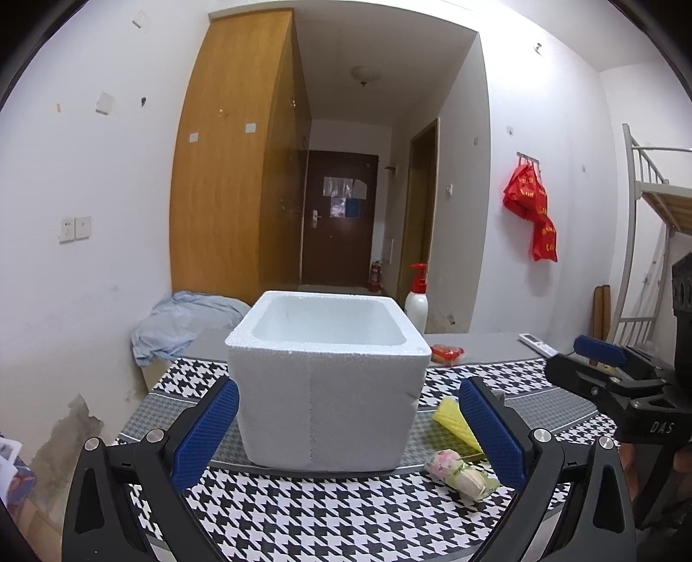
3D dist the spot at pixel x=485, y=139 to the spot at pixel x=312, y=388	1.70 meters
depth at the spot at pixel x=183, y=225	1.31 meters
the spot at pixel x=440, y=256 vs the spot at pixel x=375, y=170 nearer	The spot at pixel x=440, y=256
